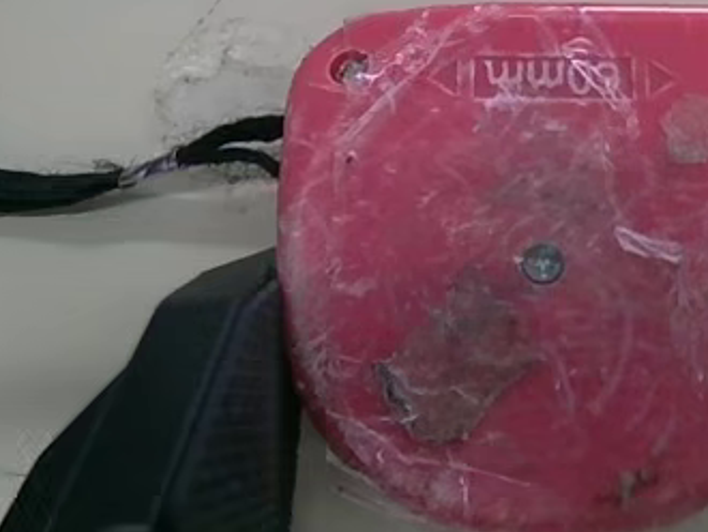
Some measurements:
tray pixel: tray not visible
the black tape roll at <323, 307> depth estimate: no black tape roll in view
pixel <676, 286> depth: 3 inches
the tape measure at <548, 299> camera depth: 3 inches
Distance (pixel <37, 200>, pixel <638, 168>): 3 inches
